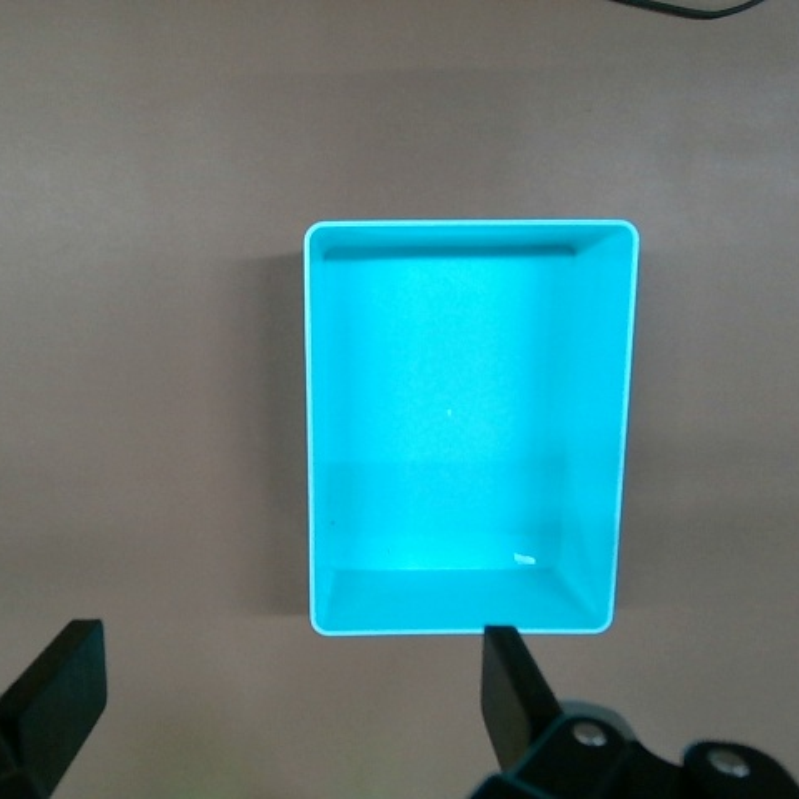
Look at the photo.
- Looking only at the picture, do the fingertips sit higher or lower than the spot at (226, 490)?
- lower
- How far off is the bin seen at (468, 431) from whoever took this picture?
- 575 mm
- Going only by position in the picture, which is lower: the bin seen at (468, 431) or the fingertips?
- the fingertips
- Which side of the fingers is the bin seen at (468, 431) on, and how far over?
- right 127 mm
